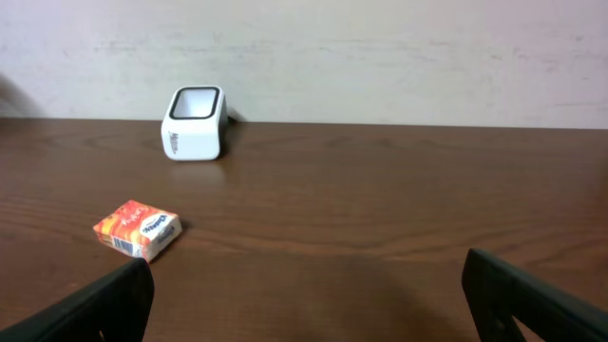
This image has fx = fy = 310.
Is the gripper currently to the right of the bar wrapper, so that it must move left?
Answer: Yes
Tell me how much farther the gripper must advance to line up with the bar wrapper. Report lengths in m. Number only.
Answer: 0.185
